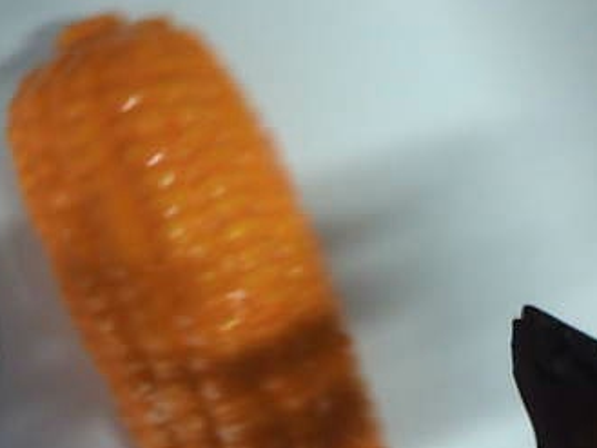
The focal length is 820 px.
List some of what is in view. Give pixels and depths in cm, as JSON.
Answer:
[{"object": "corn", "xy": [209, 314], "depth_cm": 15.5}]

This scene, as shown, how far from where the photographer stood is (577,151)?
0.232 m

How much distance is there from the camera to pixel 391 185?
21.7cm

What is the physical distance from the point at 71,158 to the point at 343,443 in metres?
0.077

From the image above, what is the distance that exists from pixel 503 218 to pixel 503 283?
1.7 cm

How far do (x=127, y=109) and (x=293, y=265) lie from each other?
45 mm

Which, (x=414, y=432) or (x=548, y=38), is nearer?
(x=414, y=432)

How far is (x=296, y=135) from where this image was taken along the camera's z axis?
8.34 inches

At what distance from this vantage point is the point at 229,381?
15.5cm

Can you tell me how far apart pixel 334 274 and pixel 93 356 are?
0.066 m

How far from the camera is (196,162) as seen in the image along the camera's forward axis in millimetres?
159

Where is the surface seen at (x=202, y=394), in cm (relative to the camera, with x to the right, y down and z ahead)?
(-1.8, 3.2, 15.6)

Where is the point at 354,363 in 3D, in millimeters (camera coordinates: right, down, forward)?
(11, 29, 172)

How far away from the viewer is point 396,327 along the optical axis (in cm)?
21.3

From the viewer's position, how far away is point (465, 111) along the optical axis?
22.5 centimetres

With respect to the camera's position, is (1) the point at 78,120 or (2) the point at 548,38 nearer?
(1) the point at 78,120

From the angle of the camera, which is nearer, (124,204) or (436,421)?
(124,204)

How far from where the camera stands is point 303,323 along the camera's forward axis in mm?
163
